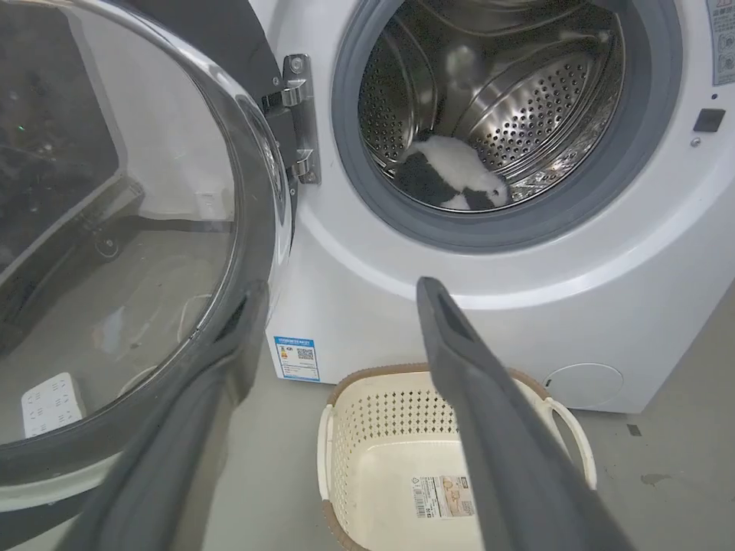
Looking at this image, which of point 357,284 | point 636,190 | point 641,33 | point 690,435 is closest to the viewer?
point 641,33

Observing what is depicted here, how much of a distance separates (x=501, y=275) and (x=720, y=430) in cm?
48.5

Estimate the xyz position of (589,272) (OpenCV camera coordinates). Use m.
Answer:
(0.277, -0.004, 0.476)

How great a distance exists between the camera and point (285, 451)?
0.602m

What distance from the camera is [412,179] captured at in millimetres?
642

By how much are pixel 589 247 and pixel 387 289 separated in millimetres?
253

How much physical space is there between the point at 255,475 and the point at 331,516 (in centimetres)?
23.9

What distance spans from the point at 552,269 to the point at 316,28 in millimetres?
391

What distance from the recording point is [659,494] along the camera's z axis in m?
0.541

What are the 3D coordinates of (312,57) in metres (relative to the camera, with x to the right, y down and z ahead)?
(-0.056, -0.224, 0.372)

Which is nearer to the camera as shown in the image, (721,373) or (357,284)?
(357,284)

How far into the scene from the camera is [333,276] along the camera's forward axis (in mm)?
516

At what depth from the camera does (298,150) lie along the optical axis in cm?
42.1

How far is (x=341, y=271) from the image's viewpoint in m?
0.509

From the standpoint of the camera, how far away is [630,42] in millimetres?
340

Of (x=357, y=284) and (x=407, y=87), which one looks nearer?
(x=357, y=284)

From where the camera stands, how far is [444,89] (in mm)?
709

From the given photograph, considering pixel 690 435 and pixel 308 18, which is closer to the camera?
pixel 308 18

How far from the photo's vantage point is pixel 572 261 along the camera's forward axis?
473mm

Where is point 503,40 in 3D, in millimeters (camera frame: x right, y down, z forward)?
(238, -412, 645)

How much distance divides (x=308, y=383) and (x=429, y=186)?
0.422 metres

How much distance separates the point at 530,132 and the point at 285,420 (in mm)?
674

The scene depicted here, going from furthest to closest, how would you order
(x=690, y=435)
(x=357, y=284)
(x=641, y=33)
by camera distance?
(x=690, y=435), (x=357, y=284), (x=641, y=33)
